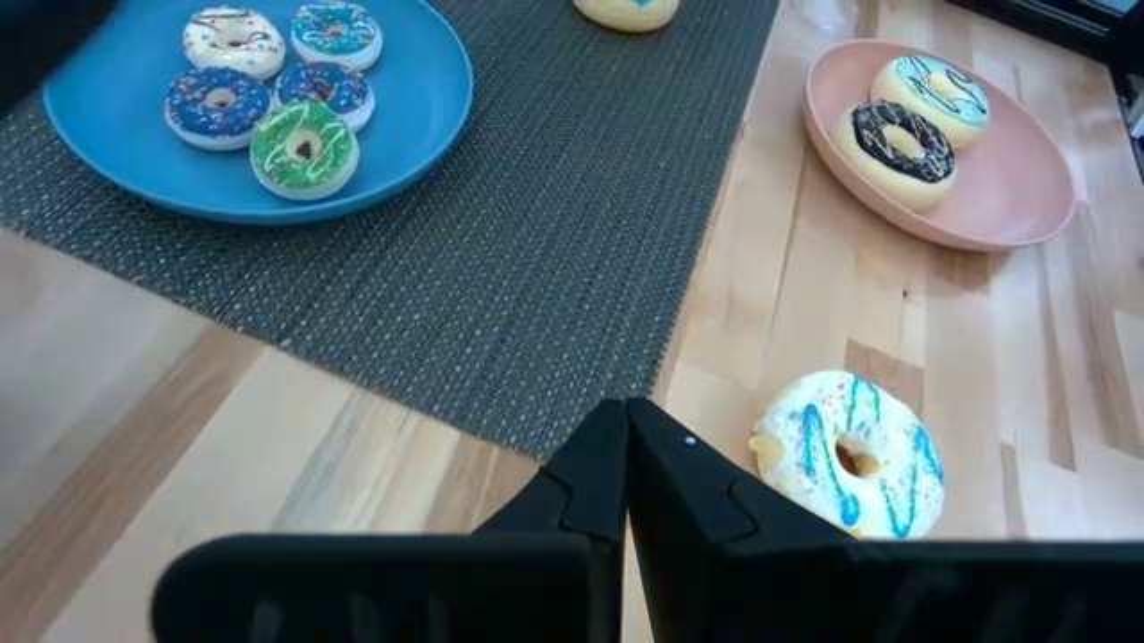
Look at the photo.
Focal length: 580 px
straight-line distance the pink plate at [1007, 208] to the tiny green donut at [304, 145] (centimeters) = 43.0
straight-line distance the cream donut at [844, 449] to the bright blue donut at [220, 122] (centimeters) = 32.5
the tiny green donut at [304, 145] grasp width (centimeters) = 4.6
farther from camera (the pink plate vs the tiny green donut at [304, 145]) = pink plate
